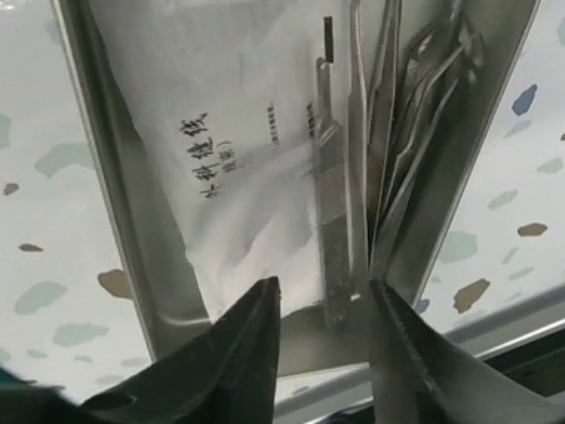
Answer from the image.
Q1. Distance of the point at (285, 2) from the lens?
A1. 129 mm

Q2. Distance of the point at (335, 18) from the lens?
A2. 135 mm

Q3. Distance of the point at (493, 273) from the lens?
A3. 245 mm

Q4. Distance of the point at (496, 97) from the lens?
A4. 127 mm

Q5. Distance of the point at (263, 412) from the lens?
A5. 120 mm

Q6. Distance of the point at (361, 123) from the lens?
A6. 154 mm

